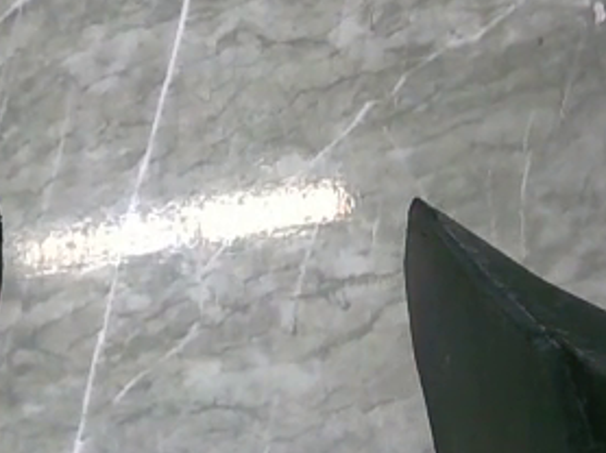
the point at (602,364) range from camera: 8 cm
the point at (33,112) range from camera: 36 cm
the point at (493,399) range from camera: 10 cm
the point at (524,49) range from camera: 30 cm
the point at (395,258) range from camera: 31 cm
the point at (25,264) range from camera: 35 cm
